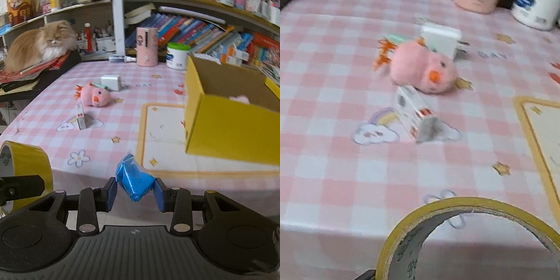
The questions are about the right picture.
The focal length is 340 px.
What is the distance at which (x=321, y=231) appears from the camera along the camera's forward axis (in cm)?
25.4

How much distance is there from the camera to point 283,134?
1.055 ft

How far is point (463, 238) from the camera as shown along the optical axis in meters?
0.267

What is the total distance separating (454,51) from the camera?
466 mm

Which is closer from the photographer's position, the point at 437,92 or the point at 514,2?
the point at 437,92

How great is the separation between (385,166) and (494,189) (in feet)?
0.339

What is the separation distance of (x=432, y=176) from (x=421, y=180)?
0.011 m

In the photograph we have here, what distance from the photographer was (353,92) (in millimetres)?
388

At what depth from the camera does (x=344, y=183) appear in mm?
290

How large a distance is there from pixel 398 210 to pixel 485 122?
16.4 centimetres

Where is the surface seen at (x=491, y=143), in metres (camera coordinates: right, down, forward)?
(0.075, 0.004, 0.362)

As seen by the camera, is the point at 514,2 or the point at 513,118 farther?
the point at 514,2

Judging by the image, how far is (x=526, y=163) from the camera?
34.8cm

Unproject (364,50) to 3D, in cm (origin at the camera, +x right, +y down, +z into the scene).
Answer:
(-7.9, -12.3, 46.5)

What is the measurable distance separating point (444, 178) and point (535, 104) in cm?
20.1

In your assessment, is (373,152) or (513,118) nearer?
(373,152)

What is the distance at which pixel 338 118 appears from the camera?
1.152ft

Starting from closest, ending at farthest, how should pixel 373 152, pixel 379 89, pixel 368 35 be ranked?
pixel 373 152 < pixel 379 89 < pixel 368 35

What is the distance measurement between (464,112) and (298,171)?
198mm

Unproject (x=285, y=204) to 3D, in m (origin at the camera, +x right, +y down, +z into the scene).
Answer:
(-0.111, 0.048, 0.264)

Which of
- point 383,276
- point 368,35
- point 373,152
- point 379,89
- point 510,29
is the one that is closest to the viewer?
point 383,276

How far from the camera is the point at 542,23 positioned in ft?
2.175
